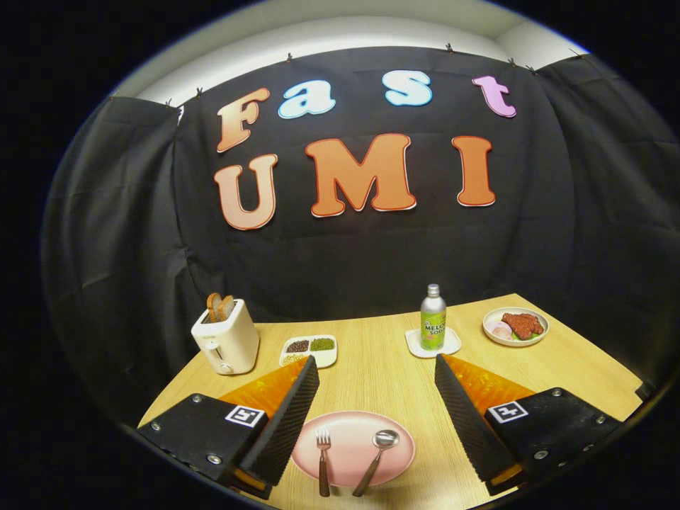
farther from camera: the pink plate at (355, 431) or the wooden table at (376, 360)?
The wooden table
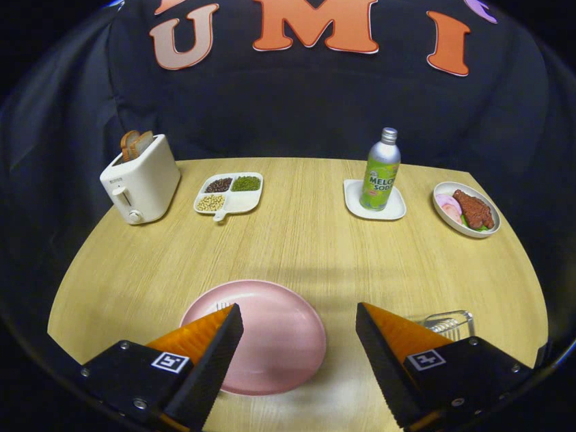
farther from camera: the white toaster at (140, 179) or point (426, 196)?
Point (426, 196)
